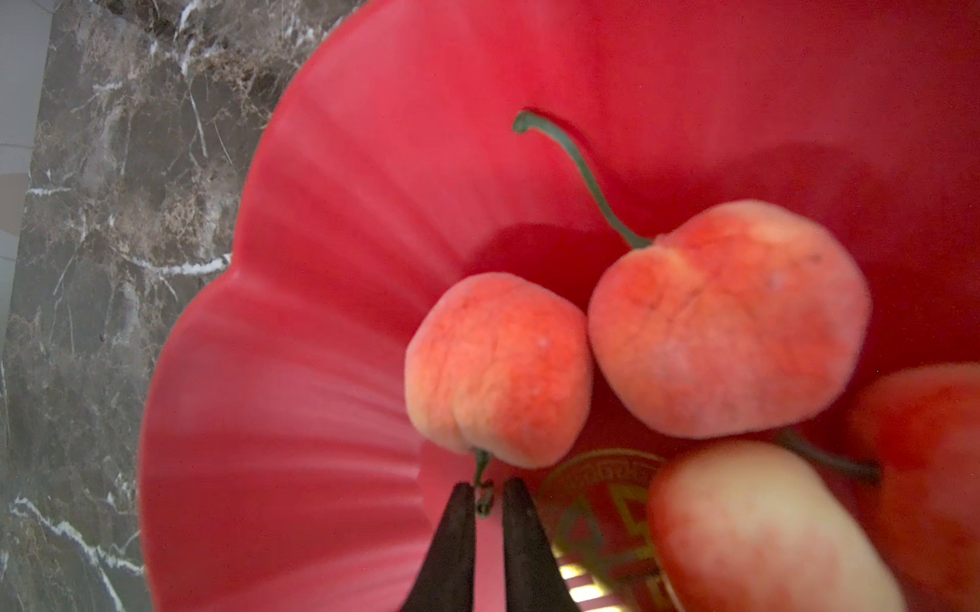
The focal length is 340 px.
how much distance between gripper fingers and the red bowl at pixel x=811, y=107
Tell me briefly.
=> Estimated at 4.1 inches.
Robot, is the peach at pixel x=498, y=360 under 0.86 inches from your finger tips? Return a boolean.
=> false
